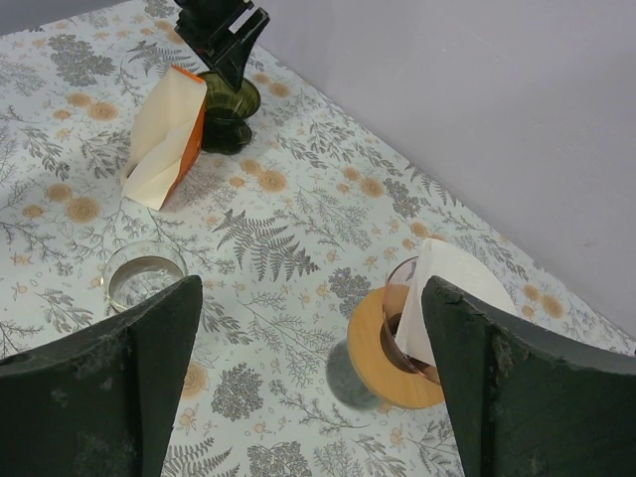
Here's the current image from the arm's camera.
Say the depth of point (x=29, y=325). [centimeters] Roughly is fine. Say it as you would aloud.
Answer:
Forty-two centimetres.
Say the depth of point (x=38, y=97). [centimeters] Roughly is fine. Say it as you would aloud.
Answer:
Fifty-seven centimetres.
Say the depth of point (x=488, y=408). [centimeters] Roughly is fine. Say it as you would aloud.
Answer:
Ten centimetres.
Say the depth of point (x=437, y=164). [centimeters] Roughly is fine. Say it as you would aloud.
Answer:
Seventy centimetres.
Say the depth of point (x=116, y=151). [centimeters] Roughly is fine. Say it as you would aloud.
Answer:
Fifty-six centimetres.
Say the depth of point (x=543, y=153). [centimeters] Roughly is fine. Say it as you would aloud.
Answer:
Fifty-eight centimetres.
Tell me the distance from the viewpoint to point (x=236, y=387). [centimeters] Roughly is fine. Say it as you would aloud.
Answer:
Forty-five centimetres.
